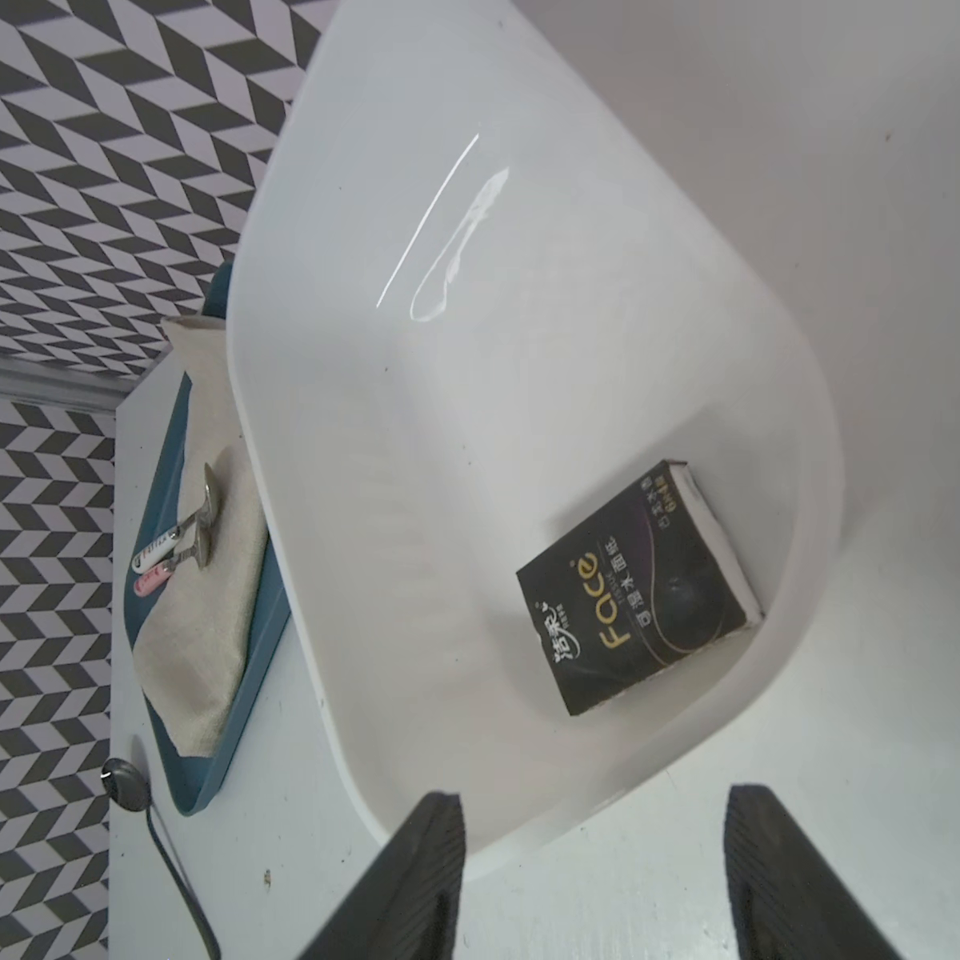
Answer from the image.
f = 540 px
Estimate depth: the blue tray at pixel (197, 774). Answer in inches. No need to be exact.
=> About 14 inches.
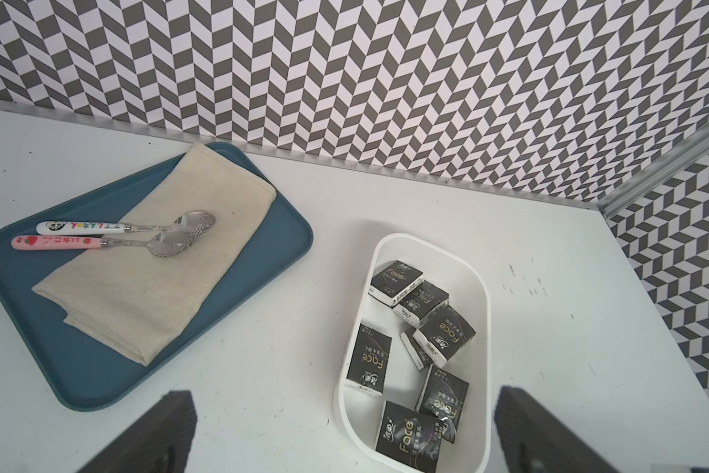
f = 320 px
Estimate depth: the blue tray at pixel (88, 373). Answer in inches. No need to be exact.
=> About 13 inches.
